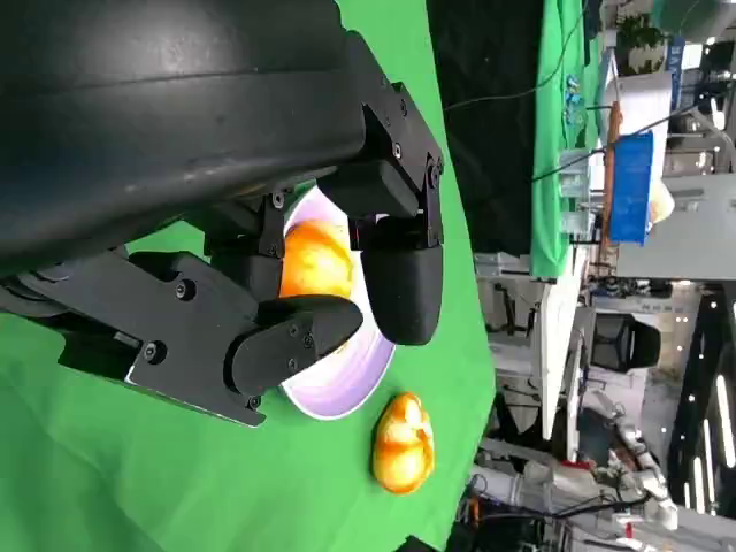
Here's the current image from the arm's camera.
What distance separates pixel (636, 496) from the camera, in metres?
1.89
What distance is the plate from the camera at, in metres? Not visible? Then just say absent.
0.40
